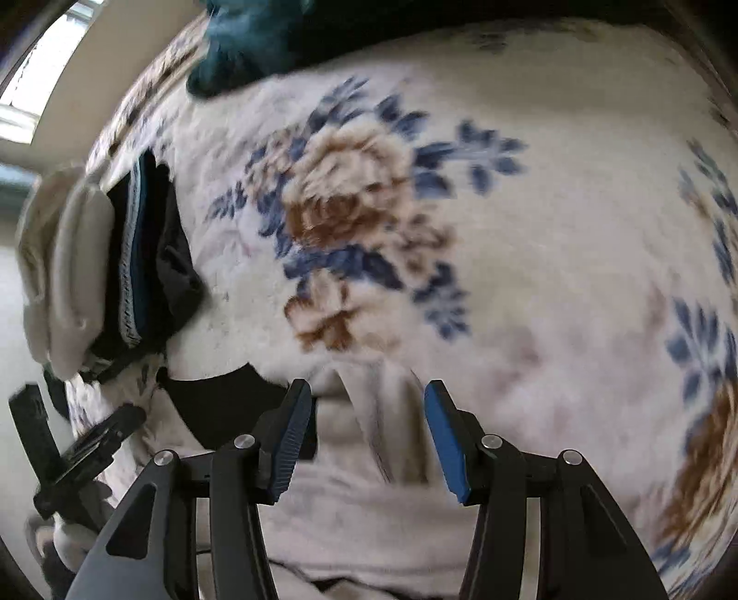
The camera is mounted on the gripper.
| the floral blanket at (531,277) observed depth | 12.9 centimeters |
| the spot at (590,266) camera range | 11.7 centimeters |
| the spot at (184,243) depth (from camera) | 22.1 centimeters |
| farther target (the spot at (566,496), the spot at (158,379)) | the spot at (158,379) |
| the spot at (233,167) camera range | 20.6 centimeters |
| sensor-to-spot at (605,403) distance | 10.8 centimeters |
